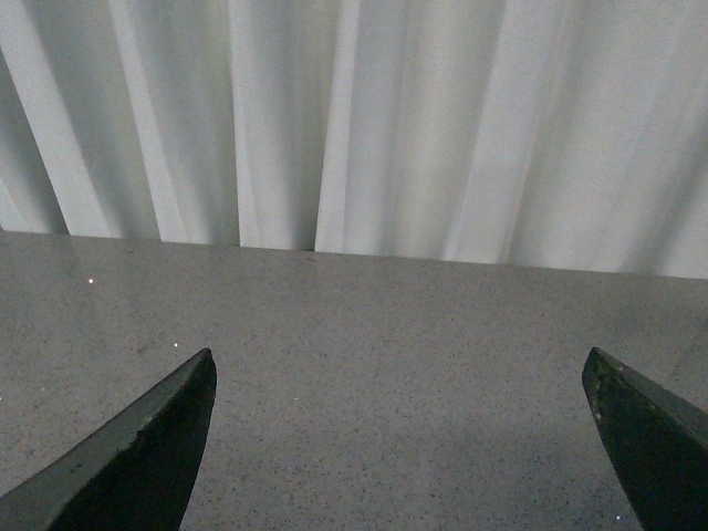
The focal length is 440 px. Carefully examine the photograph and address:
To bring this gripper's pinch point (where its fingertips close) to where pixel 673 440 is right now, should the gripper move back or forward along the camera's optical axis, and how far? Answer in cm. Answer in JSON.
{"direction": "back", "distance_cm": 2.7}

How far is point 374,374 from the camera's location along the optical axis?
1.549ft

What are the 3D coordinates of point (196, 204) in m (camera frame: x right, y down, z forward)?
(-0.239, -0.103, 0.671)

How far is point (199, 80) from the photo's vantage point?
23.19 inches

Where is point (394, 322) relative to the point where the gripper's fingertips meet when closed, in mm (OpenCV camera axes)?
(42, 42, 450)

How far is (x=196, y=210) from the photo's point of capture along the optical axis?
0.676 m

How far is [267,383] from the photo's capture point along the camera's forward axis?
1.498 feet

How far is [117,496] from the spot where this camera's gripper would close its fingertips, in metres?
0.058

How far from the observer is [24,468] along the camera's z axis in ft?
1.202

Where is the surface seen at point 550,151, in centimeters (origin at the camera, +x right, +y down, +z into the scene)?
(26.5, -16.3, 59.1)

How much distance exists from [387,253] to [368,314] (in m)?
0.166

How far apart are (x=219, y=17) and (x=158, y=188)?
250mm

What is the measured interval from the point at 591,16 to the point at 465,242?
316 millimetres

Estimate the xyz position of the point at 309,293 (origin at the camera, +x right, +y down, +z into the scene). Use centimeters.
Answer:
(-6.0, 3.0, 60.4)

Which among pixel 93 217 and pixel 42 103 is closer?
pixel 42 103

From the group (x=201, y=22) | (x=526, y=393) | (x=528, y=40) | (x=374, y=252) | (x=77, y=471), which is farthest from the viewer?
(x=374, y=252)

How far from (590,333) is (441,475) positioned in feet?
0.965

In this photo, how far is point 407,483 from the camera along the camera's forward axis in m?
0.364

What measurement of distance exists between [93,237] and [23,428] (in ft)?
1.331

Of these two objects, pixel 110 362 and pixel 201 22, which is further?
pixel 201 22

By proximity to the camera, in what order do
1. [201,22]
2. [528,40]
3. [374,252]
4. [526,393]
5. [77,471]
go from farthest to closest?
1. [374,252]
2. [201,22]
3. [528,40]
4. [526,393]
5. [77,471]

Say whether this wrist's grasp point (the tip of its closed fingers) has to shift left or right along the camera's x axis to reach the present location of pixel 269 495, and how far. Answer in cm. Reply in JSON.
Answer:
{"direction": "left", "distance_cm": 7.7}

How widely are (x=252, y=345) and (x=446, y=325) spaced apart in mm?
235

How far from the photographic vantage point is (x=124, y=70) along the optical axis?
56.8 cm

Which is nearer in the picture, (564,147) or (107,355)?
(107,355)

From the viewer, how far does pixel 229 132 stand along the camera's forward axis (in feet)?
2.070

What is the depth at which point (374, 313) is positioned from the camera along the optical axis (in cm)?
56.7
